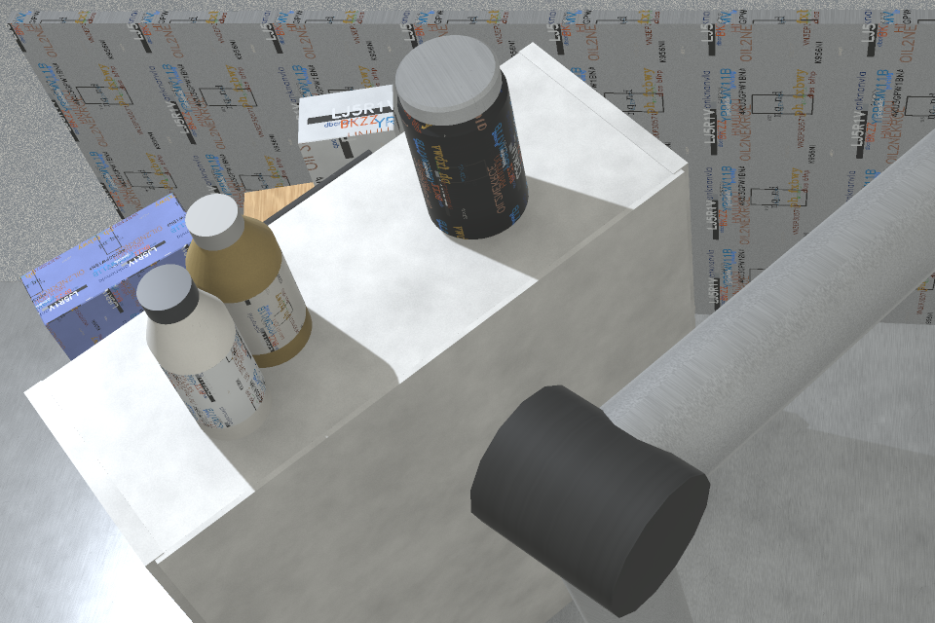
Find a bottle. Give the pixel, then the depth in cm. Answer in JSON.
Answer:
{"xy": [247, 278], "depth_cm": 77.1}

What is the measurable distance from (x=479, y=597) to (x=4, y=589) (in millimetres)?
501

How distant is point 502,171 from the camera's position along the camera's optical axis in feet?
2.692

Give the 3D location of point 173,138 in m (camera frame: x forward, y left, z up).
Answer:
(1.738, 0.371, 0.218)

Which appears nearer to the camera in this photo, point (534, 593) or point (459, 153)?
point (459, 153)

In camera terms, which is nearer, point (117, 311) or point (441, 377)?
point (441, 377)

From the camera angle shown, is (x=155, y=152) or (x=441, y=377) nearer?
(x=441, y=377)

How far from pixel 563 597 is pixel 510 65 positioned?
0.481 meters

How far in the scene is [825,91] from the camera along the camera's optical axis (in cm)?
148.0

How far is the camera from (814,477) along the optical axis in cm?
123.2

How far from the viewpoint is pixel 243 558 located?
2.709ft

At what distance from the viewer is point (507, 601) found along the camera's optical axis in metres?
1.115

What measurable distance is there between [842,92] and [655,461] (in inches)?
42.43

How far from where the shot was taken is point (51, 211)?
107.81 inches

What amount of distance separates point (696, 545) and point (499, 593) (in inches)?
8.42

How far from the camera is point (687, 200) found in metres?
0.903

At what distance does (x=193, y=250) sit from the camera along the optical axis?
0.774 meters

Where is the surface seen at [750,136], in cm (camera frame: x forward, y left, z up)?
(156.0, -32.0, 19.8)
